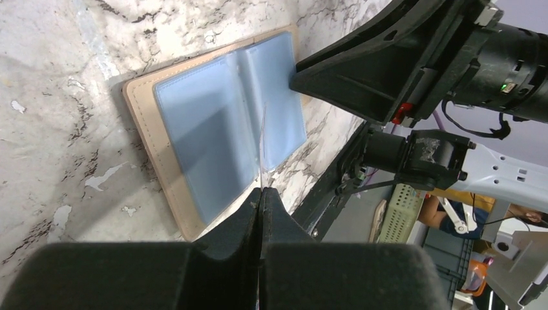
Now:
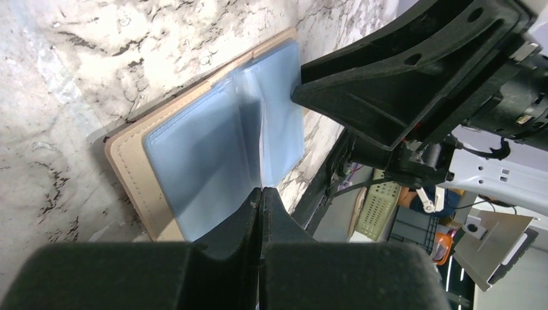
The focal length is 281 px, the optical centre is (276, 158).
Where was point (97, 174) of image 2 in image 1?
[115, 117]
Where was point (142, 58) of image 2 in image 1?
[155, 28]
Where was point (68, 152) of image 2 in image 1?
[93, 93]
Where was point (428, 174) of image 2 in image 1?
[439, 172]
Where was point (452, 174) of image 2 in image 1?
[465, 174]
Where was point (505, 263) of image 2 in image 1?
[537, 282]
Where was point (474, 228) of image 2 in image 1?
[505, 247]
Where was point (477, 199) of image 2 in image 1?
[506, 214]
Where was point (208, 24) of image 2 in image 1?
[212, 9]
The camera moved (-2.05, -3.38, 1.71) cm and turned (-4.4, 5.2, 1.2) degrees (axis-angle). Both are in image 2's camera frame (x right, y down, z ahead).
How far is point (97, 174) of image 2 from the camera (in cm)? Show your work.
Match in image 1: (115, 117)
Lens distortion: small
With the camera's turn undone = (115, 117) rotated by (4.4, -5.2, -1.2) degrees = (75, 95)
Parallax in y = 95 - 174 = -79 px
Pixels from centre = 95 - 158 = -63 px
Depth = (focal length × move down - pixels from centre × move ahead) / parallax = (281 × (-3.38) - (-63) × 1.71) / (-79) = (-949.78 - (-107.73)) / (-79) = -842.05 / (-79) = 10.7 cm
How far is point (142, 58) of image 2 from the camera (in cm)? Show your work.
Match in image 1: (155, 28)
Lens distortion: small
With the camera's turn undone = (155, 28) rotated by (4.4, -5.2, -1.2) degrees = (114, -3)
Parallax in y = -3 - 58 = -61 px
Pixels from centre = -3 - 158 = -161 px
Depth = (focal length × move down - pixels from centre × move ahead) / parallax = (281 × (-3.38) - (-161) × 1.71) / (-61) = (-949.78 - (-275.31)) / (-61) = -674.47 / (-61) = 11.1 cm
